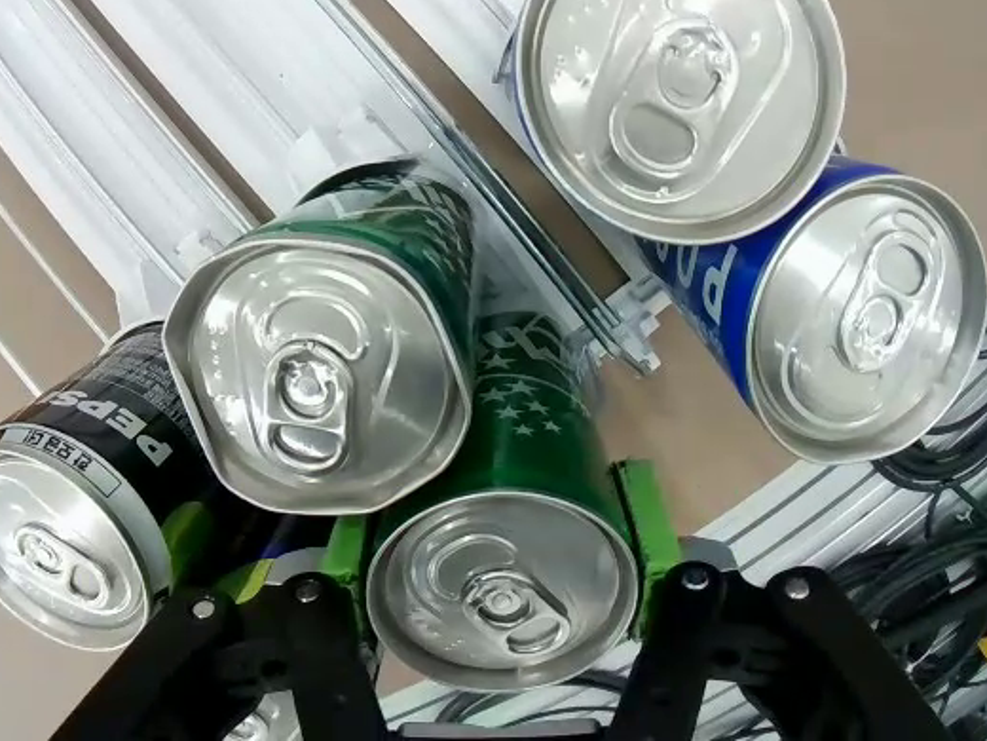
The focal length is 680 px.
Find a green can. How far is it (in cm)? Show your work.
Location: (323, 341)
Edges: (267, 225), (433, 475)
Span in the image = √((433 - 267)² + (475 - 225)²) = 300 px
True span ≈ 4.9 cm
Distance = focal length × true span / span in the image = 680 × 4.9 / 300 = 11.1 cm
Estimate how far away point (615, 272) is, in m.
0.239
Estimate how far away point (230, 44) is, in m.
0.229
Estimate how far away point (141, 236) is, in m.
0.254
